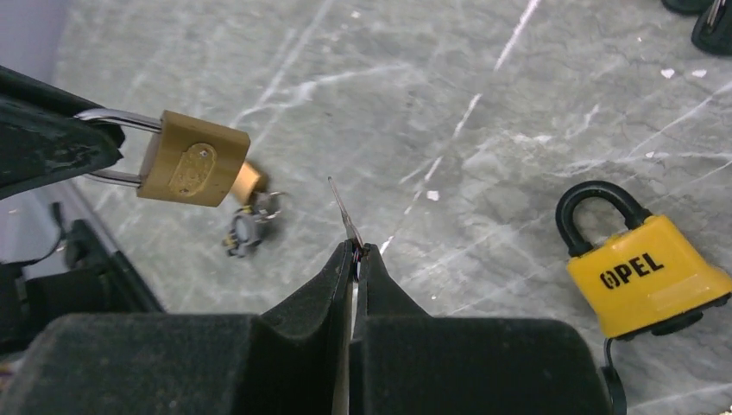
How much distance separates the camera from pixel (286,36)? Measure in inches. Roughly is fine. About 11 in from the camera.
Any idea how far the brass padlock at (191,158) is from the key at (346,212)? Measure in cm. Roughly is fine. My estimate is 13 cm.
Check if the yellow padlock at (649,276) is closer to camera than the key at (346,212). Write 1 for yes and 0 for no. 1
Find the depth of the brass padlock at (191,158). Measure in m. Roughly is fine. 0.14 m, roughly.
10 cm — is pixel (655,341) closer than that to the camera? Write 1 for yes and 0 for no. 0
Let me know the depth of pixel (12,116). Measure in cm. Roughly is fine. Estimated at 10 cm.
